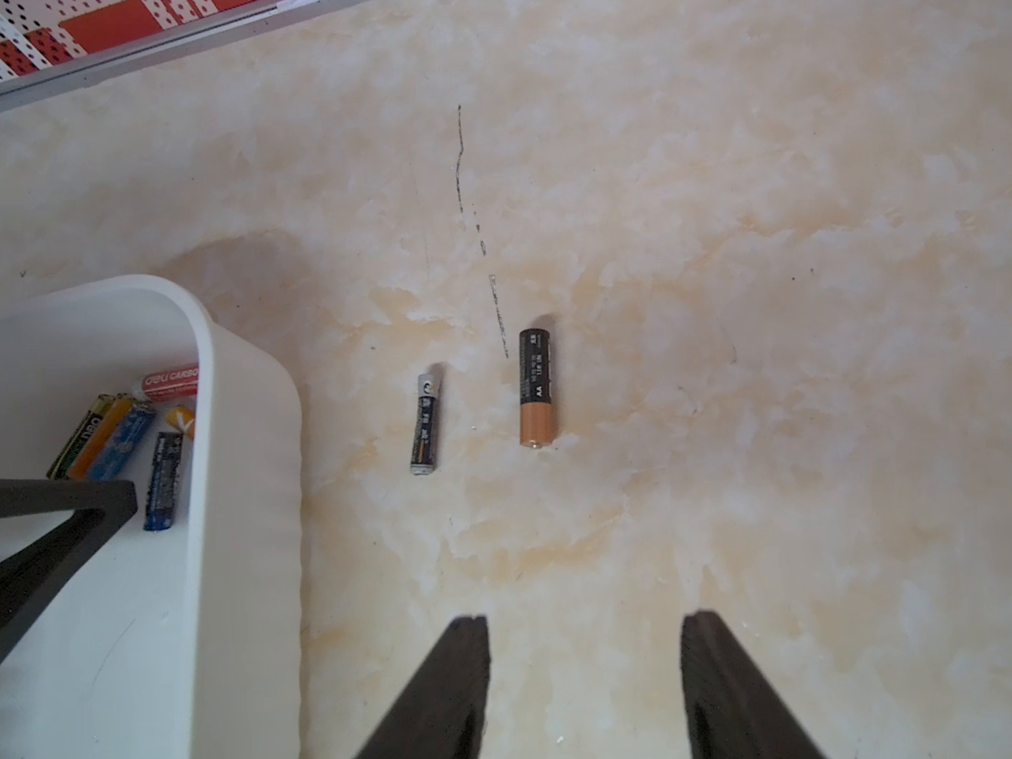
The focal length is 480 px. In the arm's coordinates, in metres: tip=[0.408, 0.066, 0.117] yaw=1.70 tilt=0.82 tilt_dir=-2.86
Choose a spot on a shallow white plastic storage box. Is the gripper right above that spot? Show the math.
Shallow white plastic storage box: at (137, 709)
Where the gripper would land: (622, 611)
Offset right in the image: about -0.212 m
Offset up in the image: about -0.042 m
Image right, in the arm's axes = (cos(yaw), sin(yaw)) = (cos(1.70), sin(1.70)) = (-0.129, 0.992)
Image up, in the arm's axes = (-sin(yaw), cos(yaw)) = (-0.992, -0.129)
Move = offset right * image right + offset up * image up = -0.212 * (-0.129, 0.992) + (-0.042) * (-0.992, -0.129) = (0.069, -0.205) m
New position = tip + move = (0.408, 0.066) + (0.069, -0.205) = (0.477, -0.139) m
Length of the move = sqrt(0.069^2 + (-0.205)^2) = 0.216 m
Lined up (within 0.02 m)? 0.216 >= 0.02, so no
